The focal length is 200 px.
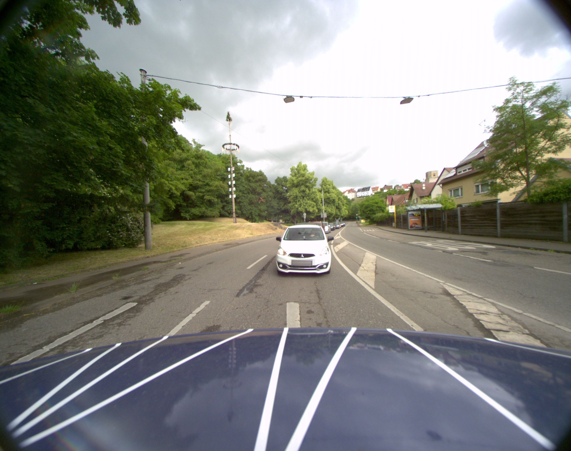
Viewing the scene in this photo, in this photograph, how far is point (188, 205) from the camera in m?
38.8

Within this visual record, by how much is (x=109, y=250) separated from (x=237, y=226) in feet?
57.5

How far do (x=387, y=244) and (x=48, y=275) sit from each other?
16.1 m

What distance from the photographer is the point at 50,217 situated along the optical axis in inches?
259

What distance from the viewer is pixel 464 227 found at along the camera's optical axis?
1459 centimetres

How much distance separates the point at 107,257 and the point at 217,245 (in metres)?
6.46

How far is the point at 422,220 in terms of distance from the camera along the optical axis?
22826mm

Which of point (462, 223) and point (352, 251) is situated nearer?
point (352, 251)

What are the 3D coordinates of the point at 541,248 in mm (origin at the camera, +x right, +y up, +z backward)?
(10749, -888, -8445)

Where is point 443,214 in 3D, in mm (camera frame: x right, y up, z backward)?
(14415, 1182, -18443)

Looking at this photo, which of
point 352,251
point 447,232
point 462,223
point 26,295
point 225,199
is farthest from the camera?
point 225,199

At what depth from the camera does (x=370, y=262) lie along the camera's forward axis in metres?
7.89

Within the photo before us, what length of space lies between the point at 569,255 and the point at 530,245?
88.5 inches

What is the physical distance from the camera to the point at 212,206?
4241 centimetres

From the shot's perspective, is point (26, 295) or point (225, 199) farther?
point (225, 199)

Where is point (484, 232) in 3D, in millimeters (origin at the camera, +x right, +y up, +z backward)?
(12716, -299, -12896)

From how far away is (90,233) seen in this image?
801 centimetres

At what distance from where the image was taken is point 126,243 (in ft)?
37.0

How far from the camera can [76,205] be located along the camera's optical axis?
7107 mm

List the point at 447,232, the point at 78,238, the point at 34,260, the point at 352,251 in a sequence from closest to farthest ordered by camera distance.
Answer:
the point at 34,260
the point at 78,238
the point at 352,251
the point at 447,232

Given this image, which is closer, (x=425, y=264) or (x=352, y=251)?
(x=425, y=264)

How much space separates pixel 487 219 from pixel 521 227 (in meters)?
2.07

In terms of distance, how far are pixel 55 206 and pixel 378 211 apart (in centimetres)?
5124
